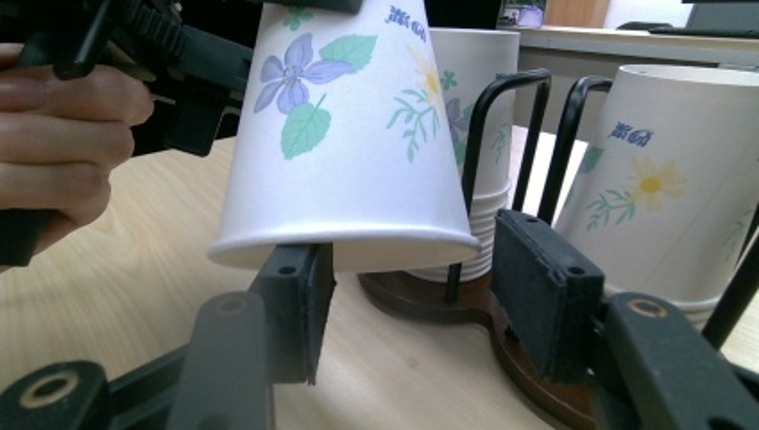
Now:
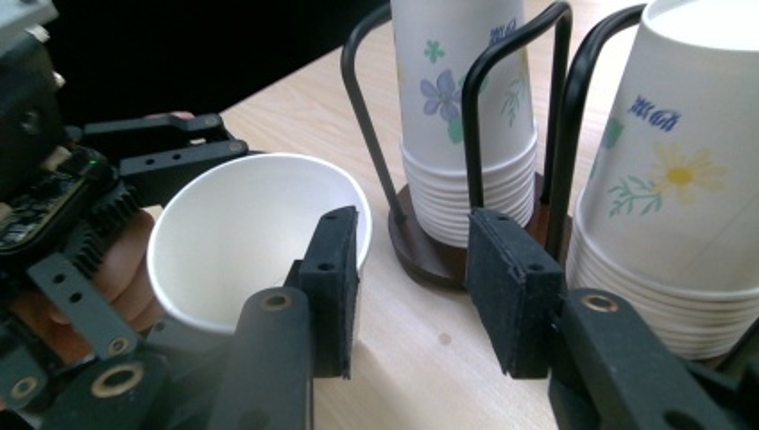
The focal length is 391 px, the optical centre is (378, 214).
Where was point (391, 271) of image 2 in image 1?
[355, 299]
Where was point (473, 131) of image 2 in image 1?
[476, 146]
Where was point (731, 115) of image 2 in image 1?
[690, 132]
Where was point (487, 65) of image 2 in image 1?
[498, 90]
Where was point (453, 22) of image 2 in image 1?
[469, 59]
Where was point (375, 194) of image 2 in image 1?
hidden
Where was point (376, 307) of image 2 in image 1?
[339, 329]
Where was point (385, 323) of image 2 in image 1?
[348, 344]
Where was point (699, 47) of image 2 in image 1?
[667, 80]
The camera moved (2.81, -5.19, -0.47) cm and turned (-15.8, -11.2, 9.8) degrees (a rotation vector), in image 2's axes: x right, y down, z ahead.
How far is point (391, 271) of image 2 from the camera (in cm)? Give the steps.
Match in image 1: (355, 299)
Lens distortion: small
Without the rotation = (355, 299) rotated by (15.8, 11.2, -9.8) degrees = (437, 186)
Shift in y = 186 - 271 = -85 px
Pixels from centre = 186 - 214 = -28 px
Depth = (focal length * move down - pixels from centre * move ahead) / shift = (391 * (-5.19) - (-28) * (-0.47)) / (-85) = (-2029.29 - 13.16) / (-85) = -2042.45 / (-85) = 24.0 cm
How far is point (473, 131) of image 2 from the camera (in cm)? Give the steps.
Match in image 1: (476, 146)
Lens distortion: small
Without the rotation = (476, 146) rotated by (15.8, 11.2, -9.8) degrees = (552, -11)
Shift in y = -11 - 131 = -142 px
Pixels from centre = -11 - 214 = -225 px
Depth = (focal length * move down - pixels from centre * move ahead) / shift = (391 * (-5.19) - (-225) * (-0.47)) / (-142) = (-2029.29 - 105.75) / (-142) = -2135.04 / (-142) = 15.0 cm
